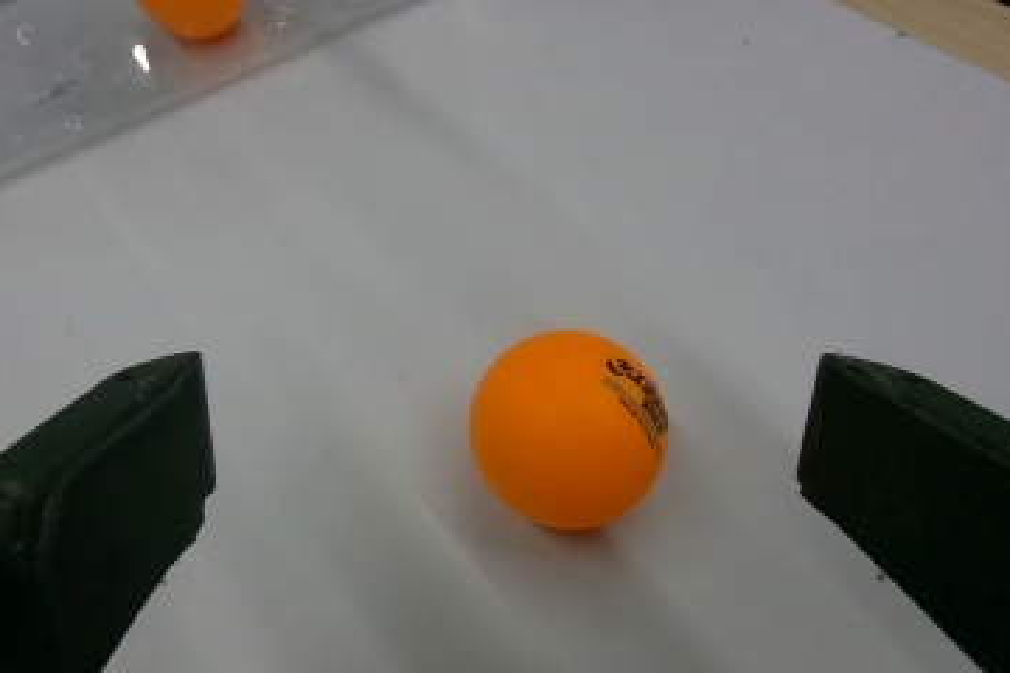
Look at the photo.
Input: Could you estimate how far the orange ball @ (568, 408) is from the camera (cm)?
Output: About 10.8 cm
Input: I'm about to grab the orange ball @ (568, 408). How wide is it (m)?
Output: About 0.037 m
